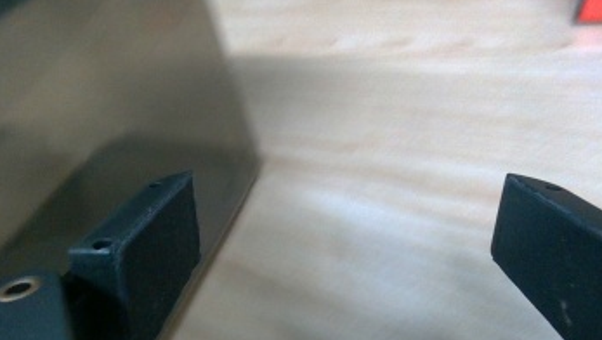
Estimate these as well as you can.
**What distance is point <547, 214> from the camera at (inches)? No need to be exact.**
3 inches.

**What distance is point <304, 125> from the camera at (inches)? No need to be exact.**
8 inches.

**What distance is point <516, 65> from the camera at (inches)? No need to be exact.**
8 inches.

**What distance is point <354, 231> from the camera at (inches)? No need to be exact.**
6 inches.

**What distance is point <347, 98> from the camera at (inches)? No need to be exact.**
8 inches.

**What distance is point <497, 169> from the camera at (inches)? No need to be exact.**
6 inches.

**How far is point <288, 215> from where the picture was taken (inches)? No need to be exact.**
7 inches.

